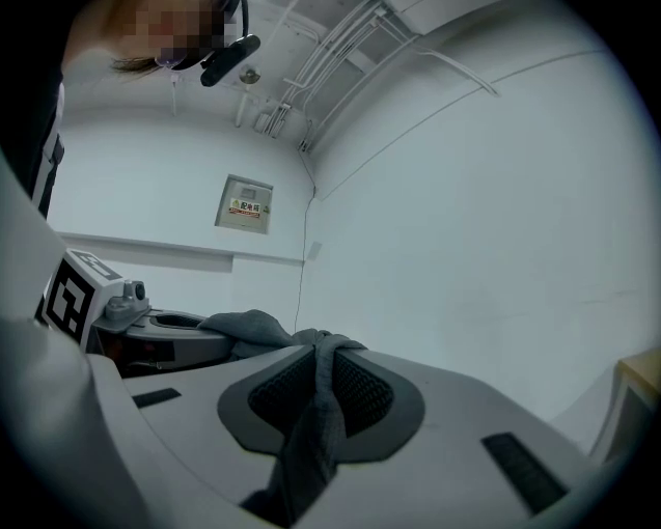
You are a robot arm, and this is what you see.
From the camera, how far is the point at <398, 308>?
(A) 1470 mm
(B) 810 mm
B
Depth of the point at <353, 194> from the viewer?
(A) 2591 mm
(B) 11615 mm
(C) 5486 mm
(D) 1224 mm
D
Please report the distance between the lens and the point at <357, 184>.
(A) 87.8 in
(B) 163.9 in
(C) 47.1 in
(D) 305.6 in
C
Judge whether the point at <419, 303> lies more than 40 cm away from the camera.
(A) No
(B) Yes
B
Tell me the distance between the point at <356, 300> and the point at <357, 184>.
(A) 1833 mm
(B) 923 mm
B
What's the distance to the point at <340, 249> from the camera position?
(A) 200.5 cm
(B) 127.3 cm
B
